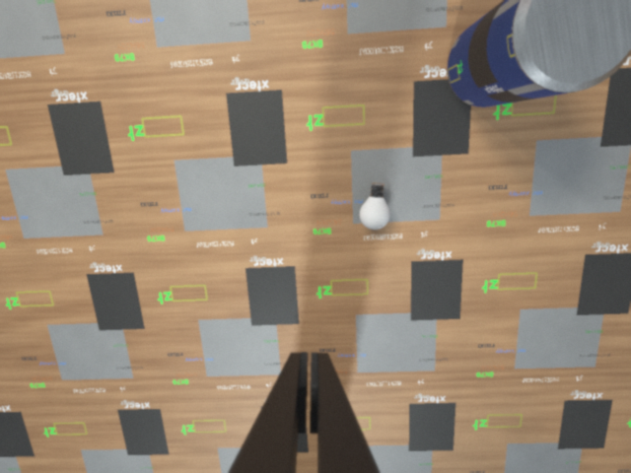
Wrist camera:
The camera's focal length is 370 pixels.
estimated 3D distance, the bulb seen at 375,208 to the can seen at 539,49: 0.16 m.
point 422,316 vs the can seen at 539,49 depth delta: 0.18 m.
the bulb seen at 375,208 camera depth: 0.32 m.
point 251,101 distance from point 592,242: 0.33 m.
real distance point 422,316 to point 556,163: 0.18 m.
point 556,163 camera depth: 0.33 m.
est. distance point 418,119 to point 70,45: 0.30 m.
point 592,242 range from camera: 0.34 m.
